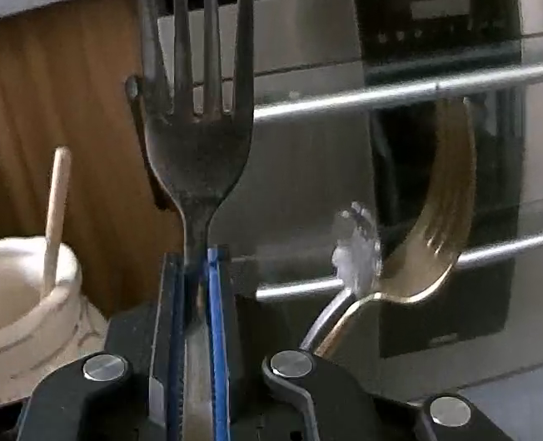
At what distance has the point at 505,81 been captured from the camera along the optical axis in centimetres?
48.0

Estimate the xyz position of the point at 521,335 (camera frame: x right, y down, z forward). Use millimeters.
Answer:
(380, 184, 702)

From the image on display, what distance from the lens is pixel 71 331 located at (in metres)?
0.169

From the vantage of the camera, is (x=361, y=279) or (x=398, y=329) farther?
(x=398, y=329)

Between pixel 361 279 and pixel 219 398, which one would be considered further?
pixel 361 279

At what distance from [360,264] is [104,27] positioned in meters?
0.428

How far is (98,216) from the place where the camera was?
57.2 cm

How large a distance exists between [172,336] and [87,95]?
473 millimetres

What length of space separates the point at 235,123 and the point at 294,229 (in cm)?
47.5

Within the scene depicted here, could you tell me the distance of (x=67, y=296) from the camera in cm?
16.7

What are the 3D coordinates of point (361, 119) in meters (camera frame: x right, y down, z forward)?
(0.096, -0.105, 0.533)

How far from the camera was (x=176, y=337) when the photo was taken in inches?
3.60

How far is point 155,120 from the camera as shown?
0.386 ft

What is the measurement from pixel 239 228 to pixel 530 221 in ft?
1.224

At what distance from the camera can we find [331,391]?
79 millimetres

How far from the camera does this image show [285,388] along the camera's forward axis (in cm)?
8.0

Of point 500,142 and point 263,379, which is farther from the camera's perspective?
point 500,142

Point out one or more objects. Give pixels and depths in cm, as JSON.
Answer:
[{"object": "gold fork", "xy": [434, 222], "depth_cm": 13.8}, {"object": "dark metal fork", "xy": [199, 151], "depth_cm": 12.0}, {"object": "silver utensil", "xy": [352, 256], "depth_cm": 15.0}]
